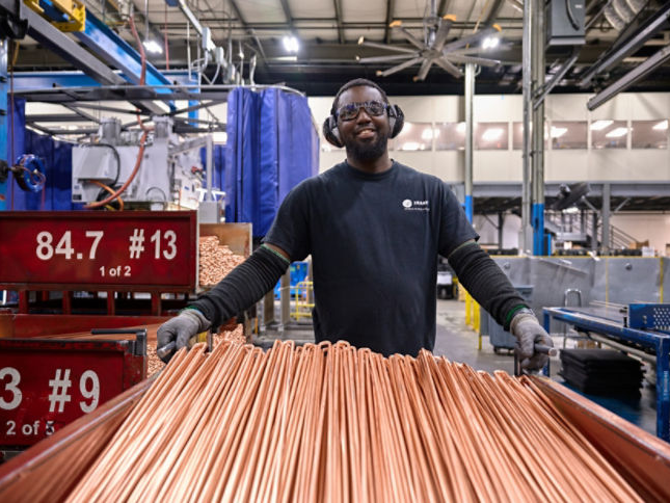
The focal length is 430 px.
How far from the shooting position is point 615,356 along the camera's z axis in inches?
167

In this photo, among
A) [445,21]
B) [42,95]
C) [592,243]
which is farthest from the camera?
[592,243]

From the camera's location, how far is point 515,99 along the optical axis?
1621cm

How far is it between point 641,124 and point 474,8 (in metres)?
8.78

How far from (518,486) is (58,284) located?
10.2 feet

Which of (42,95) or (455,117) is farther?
(455,117)

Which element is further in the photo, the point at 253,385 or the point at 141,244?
the point at 141,244

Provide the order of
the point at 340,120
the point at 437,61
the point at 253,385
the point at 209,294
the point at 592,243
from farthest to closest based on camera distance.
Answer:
1. the point at 592,243
2. the point at 437,61
3. the point at 340,120
4. the point at 209,294
5. the point at 253,385

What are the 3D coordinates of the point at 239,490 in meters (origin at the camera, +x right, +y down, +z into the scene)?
(-0.14, 0.35, 0.63)

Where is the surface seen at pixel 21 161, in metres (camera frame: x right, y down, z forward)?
(-3.29, -0.94, 4.52)

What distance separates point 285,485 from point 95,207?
5.71 m

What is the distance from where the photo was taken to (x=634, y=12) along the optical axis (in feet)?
27.2

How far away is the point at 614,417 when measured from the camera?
2.50 feet

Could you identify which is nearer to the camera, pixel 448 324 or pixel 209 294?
pixel 209 294

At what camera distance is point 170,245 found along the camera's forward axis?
9.51ft

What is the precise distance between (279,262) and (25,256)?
7.20ft

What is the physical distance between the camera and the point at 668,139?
16.2 meters

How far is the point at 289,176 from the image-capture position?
6.18 meters

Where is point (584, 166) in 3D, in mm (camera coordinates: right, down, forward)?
(9317, -3166, 16099)

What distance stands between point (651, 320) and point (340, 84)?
610 inches

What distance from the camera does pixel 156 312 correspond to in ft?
10.9

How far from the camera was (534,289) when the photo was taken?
788 centimetres

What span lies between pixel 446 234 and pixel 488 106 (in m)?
16.4
